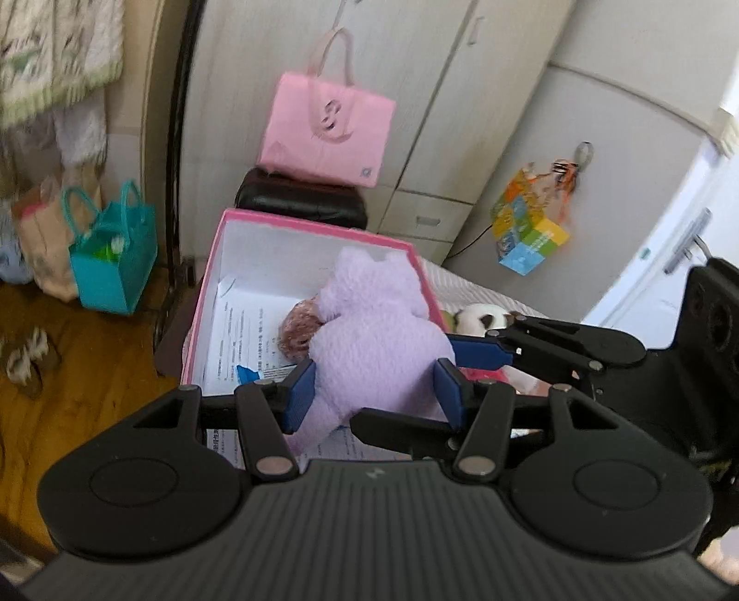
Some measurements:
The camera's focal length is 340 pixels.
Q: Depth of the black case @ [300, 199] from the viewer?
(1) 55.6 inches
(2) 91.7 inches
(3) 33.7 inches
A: (3) 33.7 inches
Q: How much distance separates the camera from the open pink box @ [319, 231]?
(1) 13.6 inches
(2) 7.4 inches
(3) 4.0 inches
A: (1) 13.6 inches
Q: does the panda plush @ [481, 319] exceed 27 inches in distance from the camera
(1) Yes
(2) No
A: (2) No
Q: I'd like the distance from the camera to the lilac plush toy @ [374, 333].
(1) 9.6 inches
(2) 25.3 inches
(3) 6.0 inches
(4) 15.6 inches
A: (3) 6.0 inches
